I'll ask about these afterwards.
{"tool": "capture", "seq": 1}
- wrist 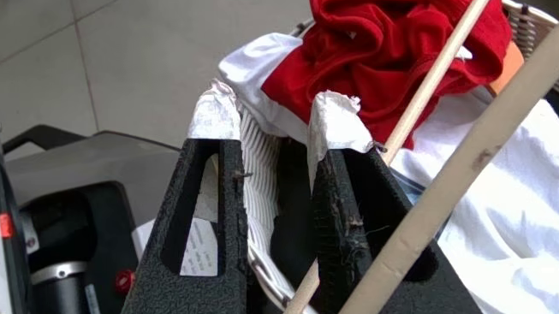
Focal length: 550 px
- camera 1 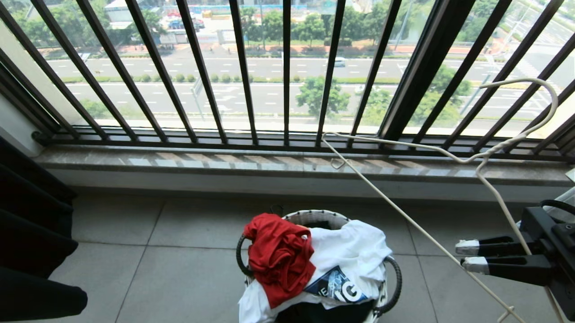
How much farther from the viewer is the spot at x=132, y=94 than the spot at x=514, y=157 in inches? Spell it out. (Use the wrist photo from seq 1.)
twenty-three inches
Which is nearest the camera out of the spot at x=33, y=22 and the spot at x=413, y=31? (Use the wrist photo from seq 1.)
the spot at x=413, y=31
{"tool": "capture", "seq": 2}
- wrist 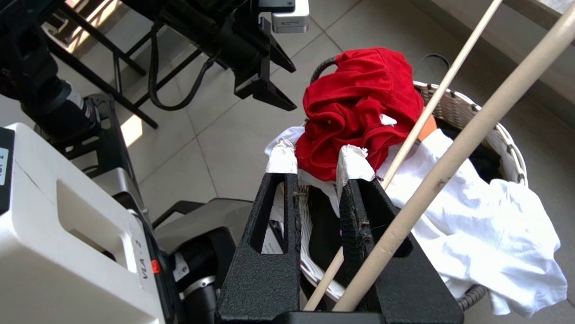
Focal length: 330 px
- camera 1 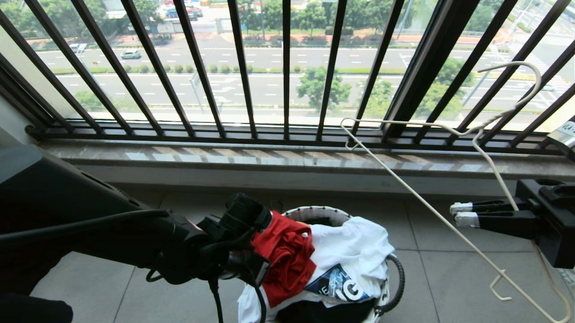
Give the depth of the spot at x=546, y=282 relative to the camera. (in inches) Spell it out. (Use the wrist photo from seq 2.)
fourteen inches
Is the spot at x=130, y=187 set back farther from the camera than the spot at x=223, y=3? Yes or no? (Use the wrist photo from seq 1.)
no
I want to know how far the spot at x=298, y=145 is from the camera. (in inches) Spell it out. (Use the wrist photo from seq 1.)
twenty-four inches
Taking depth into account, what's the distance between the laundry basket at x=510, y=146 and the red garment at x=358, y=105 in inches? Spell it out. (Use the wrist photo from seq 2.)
eight inches
